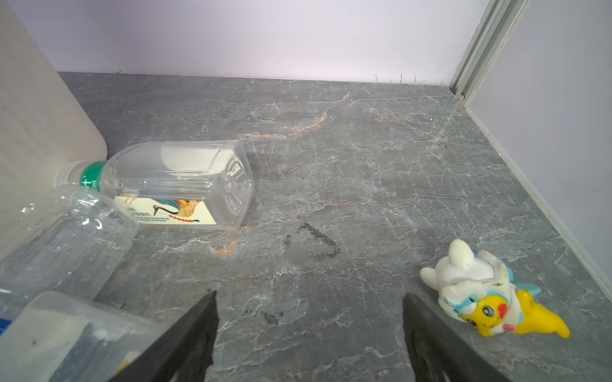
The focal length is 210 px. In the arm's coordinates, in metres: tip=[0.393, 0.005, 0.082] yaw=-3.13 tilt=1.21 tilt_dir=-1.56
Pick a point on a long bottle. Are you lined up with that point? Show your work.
Long bottle: pixel (179, 183)
Going straight down, the gripper lands at: (307, 337)
Error right in the image ≈ -0.094 m
Error up in the image ≈ 0.081 m
Image right, in the arm's axes = (cos(yaw), sin(yaw)) = (cos(-3.13), sin(-3.13)) = (-1.000, -0.012)
Image up, in the arm's axes = (-sin(yaw), cos(yaw)) = (0.012, -1.000)
Move = error right · image right + error up · image up = -0.094 · (-1.000, -0.012) + 0.081 · (0.012, -1.000) = (0.095, -0.080) m
New position = tip + move = (0.393, 0.005) + (0.095, -0.080) = (0.488, -0.075) m
Distance to move = √(0.095² + (-0.080)²) = 0.124 m
Lined up (within 0.02 m)? 0.124 ≥ 0.02, so no
